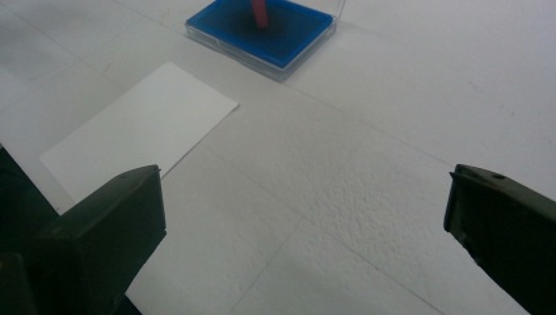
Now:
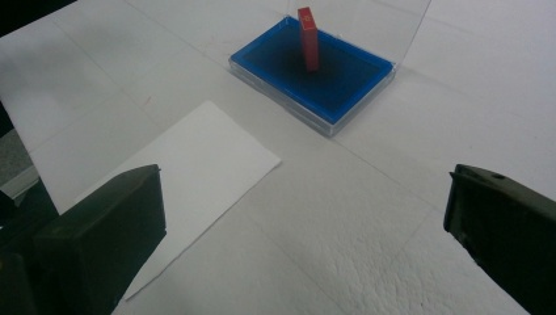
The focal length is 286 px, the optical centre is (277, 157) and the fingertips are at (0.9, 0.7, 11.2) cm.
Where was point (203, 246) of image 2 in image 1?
[172, 179]
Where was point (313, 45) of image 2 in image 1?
[262, 7]
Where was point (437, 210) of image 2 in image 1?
[375, 129]
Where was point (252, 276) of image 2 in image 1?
[218, 197]
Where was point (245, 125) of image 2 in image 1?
[204, 79]
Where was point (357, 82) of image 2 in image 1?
[302, 33]
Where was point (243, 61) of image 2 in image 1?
[198, 24]
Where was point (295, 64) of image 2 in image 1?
[247, 24]
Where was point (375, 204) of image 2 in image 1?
[323, 129]
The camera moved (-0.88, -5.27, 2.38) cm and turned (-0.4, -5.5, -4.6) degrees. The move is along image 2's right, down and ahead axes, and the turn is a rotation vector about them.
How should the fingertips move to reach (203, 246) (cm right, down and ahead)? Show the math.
Match in image 1: (172, 179)
Lens distortion: small
Without the rotation = (172, 179) rotated by (0.4, 5.5, 4.6) degrees = (201, 169)
Disparity in y = 169 - 246 = -77 px
Pixels from centre = 169 - 157 = 12 px
Depth = (focal length * move down - pixels from centre * move ahead) / disparity = (286 * (-5.27) - 12 * 2.38) / (-77) = (-1507.22 - 28.56) / (-77) = -1535.78 / (-77) = 19.9 cm
Right of the camera = (x - centre x) * depth / focal length = (203 - 277) * 19.9 / 286 = -5.1 cm
Down from the camera = (y - centre y) * depth / focal length = (246 - 157) * 19.9 / 286 = 6.2 cm
From the fingertips = (right, down, depth) - fingertips = (-5.1, 6.2, 19.9) - (0.9, 0.7, 11.2) = (-6.0, 5.5, 8.7) cm
Between the fingers? no
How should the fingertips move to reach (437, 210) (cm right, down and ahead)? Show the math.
Match in image 1: (375, 129)
Lens distortion: small
Without the rotation = (375, 129) rotated by (0.4, 5.5, 4.6) degrees = (409, 135)
Disparity in y = 135 - 210 = -75 px
Pixels from centre = 135 - 157 = -22 px
Depth = (focal length * move down - pixels from centre * move ahead) / disparity = (286 * (-5.27) - (-22) * 2.38) / (-75) = (-1507.22 - (-52.36)) / (-75) = -1454.86 / (-75) = 19.4 cm
Right of the camera = (x - centre x) * depth / focal length = (437 - 277) * 19.4 / 286 = 10.9 cm
Down from the camera = (y - centre y) * depth / focal length = (210 - 157) * 19.4 / 286 = 3.6 cm
From the fingertips = (right, down, depth) - fingertips = (10.9, 3.6, 19.4) - (0.9, 0.7, 11.2) = (10.0, 2.9, 8.2) cm
Between the fingers? no
